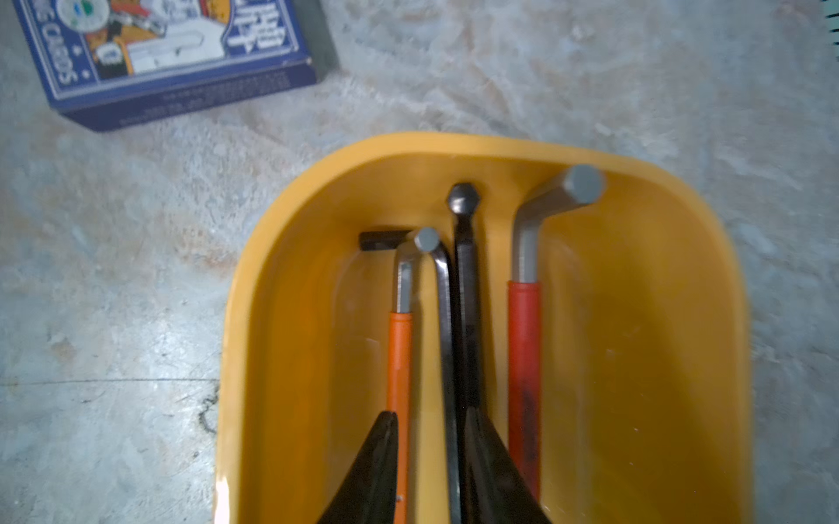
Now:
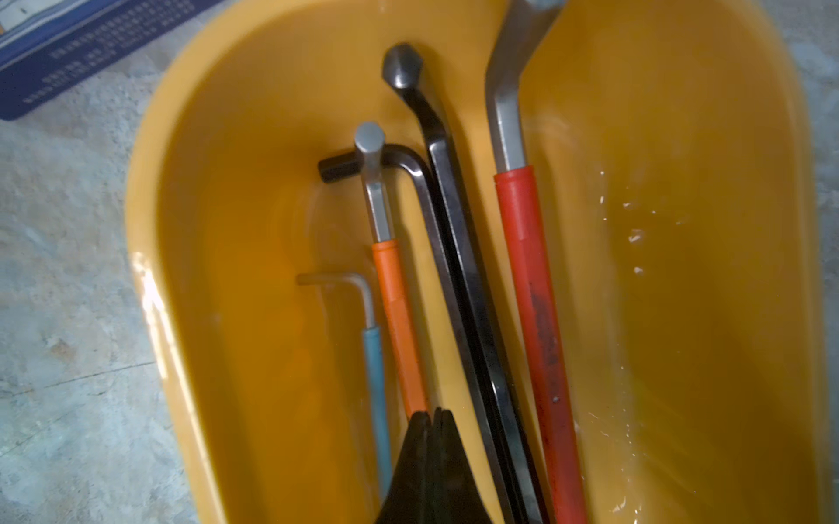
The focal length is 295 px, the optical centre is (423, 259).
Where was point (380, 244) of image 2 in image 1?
[398, 315]
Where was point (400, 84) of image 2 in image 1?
[457, 210]
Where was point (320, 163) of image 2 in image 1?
[361, 234]
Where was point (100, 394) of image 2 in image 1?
[84, 402]
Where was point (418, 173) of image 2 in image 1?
[443, 263]
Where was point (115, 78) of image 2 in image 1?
[203, 121]
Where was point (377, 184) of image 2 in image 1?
[408, 264]
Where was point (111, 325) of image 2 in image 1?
[122, 335]
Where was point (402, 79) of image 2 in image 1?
[460, 208]
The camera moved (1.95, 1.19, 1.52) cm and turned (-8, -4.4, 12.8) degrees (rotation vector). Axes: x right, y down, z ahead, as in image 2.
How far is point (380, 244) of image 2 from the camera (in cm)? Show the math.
In image 1: (398, 315)
Lens distortion: small
With the camera's turn undone = (398, 315) rotated by (8, 4.4, -12.8) degrees = (429, 275)
Disparity in x = 429 - 380 = 49 px
Pixels from centre = 429 - 423 = 6 px
Depth = (focal length × move right - pixels from centre × move ahead) / disparity = (295 × 1.95 - 6 × 1.52) / 49 = (575.25 - 9.12) / 49 = 566.13 / 49 = 11.6 cm
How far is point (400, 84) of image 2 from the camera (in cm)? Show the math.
In image 1: (457, 210)
Lens distortion: small, but non-square pixels can throw off triangulation
Estimated depth ≈ 7.6 cm
